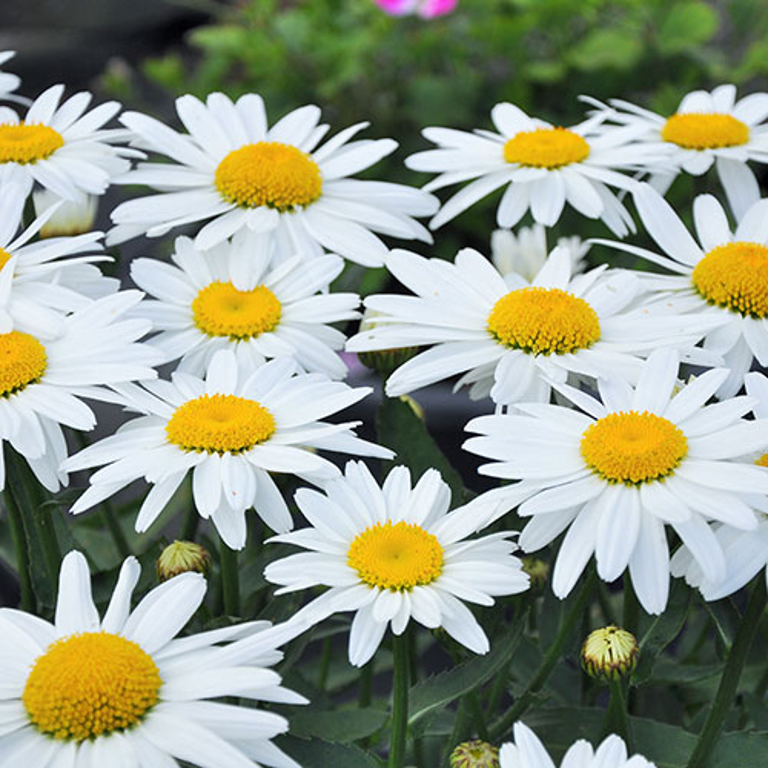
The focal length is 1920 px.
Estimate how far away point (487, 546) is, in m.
0.403
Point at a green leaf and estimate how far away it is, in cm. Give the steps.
Location: (464, 675)
Edges: (409, 716), (524, 627)
Apparent size = sqrt((524 - 409)^2 + (716 - 627)^2) = 145 px
True size: about 3.2 cm
Distance = focal length * true size / apparent size = 1920 * 3.2 / 145 = 42.4 cm
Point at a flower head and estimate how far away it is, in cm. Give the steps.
Location: (266, 183)
Edges: (122, 177), (435, 208)
Apparent size = sqrt((435 - 122)^2 + (208 - 177)^2) = 315 px
True size: about 8.2 cm
Distance = focal length * true size / apparent size = 1920 * 8.2 / 315 = 50.0 cm
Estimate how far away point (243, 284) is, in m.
0.472
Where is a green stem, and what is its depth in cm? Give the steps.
Location: (547, 659)
Edges: (495, 739), (595, 575)
Apparent size = sqrt((595 - 495)^2 + (739 - 575)^2) = 192 px
True size: about 4.4 cm
Distance = focal length * true size / apparent size = 1920 * 4.4 / 192 = 44.0 cm
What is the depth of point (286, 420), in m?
0.426
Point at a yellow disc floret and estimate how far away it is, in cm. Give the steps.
Location: (91, 687)
Edges: (23, 702), (157, 670)
Apparent size = sqrt((157 - 23)^2 + (702 - 670)^2) = 138 px
True size: about 2.6 cm
Distance = focal length * true size / apparent size = 1920 * 2.6 / 138 = 36.2 cm
